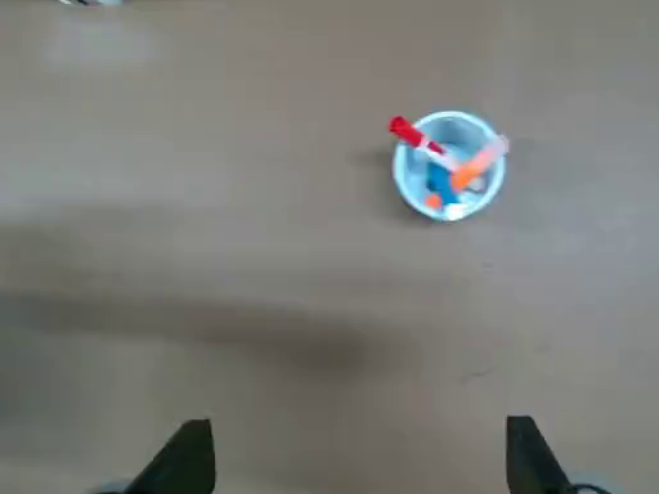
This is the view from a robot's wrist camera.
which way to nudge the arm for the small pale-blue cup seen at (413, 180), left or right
right
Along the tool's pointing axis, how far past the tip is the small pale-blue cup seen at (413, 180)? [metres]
0.307
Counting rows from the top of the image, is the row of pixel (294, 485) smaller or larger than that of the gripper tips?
larger
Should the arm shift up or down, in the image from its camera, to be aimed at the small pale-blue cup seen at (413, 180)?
up
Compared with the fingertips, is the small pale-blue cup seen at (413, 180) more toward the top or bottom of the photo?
top
